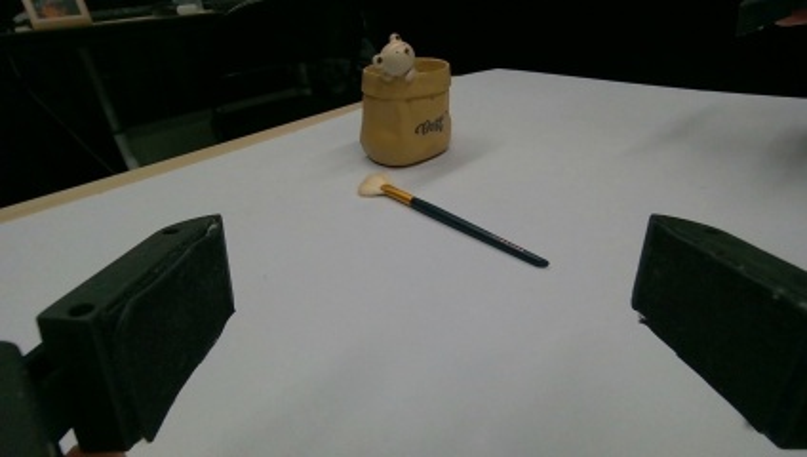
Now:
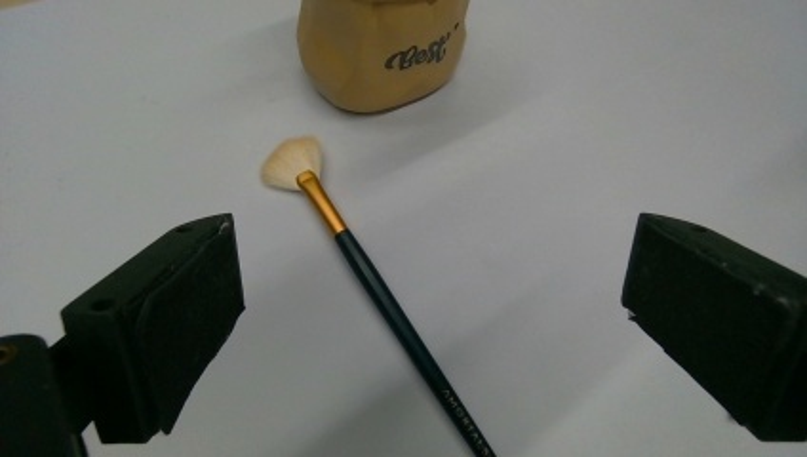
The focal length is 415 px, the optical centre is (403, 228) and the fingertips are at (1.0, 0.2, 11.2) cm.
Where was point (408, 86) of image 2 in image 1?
[427, 145]
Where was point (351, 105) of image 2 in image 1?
[398, 160]
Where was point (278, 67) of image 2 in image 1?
[351, 159]
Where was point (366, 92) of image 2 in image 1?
[406, 148]
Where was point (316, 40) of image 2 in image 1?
[376, 129]
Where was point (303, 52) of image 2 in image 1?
[364, 143]
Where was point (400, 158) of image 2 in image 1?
[432, 177]
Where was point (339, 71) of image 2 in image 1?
[390, 140]
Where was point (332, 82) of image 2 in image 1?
[385, 150]
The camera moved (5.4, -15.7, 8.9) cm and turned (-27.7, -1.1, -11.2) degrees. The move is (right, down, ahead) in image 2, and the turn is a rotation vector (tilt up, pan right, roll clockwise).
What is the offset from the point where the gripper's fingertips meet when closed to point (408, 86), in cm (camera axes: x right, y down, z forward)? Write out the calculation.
In image 1: (427, 145)
Lens distortion: small
Corrected for the turn = (427, 145) rotated by (27.7, 1.1, 11.2) degrees = (485, -97)
Parallax in y = -97 - 86 = -183 px
Pixels from centre = -97 - 228 = -325 px
Depth = (focal length · move down - pixels from centre · move ahead) / parallax = (415 · (-15.7) - (-325) · 8.9) / (-183) = (-6515.5 - (-2892.5)) / (-183) = -3623 / (-183) = 19.8 cm
Right of the camera = (x - centre x) · depth / focal length = (408 - 403) · 19.8 / 415 = 0.2 cm
Down from the camera = (y - centre y) · depth / focal length = (86 - 228) · 19.8 / 415 = -6.8 cm
From the fingertips = (right, down, depth) - fingertips = (0.2, -6.8, 19.8) - (1.0, 0.2, 11.2) = (-0.8, -7.0, 8.6) cm
Is that point where the fingertips would close? no
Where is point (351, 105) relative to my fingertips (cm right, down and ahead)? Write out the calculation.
In image 1: (398, 160)
Lens distortion: small
Corrected for the turn = (398, 160) rotated by (27.7, 1.1, 11.2) degrees = (445, -82)
Parallax in y = -82 - 105 = -187 px
Pixels from centre = -82 - 228 = -310 px
Depth = (focal length · move down - pixels from centre · move ahead) / parallax = (415 · (-15.7) - (-310) · 8.9) / (-187) = (-6515.5 - (-2759)) / (-187) = -3756.5 / (-187) = 20.1 cm
Right of the camera = (x - centre x) · depth / focal length = (351 - 403) · 20.1 / 415 = -2.5 cm
Down from the camera = (y - centre y) · depth / focal length = (105 - 228) · 20.1 / 415 = -6.0 cm
From the fingertips = (right, down, depth) - fingertips = (-2.5, -6.0, 20.1) - (1.0, 0.2, 11.2) = (-3.5, -6.2, 8.9) cm
Is that point where the fingertips would close? no
